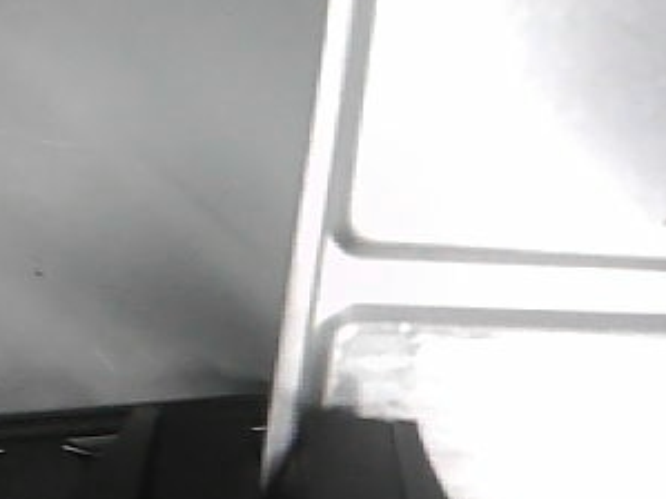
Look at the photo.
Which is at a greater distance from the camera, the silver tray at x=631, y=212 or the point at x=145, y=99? The point at x=145, y=99.
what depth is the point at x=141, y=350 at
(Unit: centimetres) 100.3 cm.
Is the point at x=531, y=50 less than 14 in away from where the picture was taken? Yes.
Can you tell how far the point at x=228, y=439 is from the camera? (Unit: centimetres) 11.4 cm.
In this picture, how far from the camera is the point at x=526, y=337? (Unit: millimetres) 156 mm.
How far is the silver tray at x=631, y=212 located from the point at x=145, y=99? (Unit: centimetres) 87.6 cm.
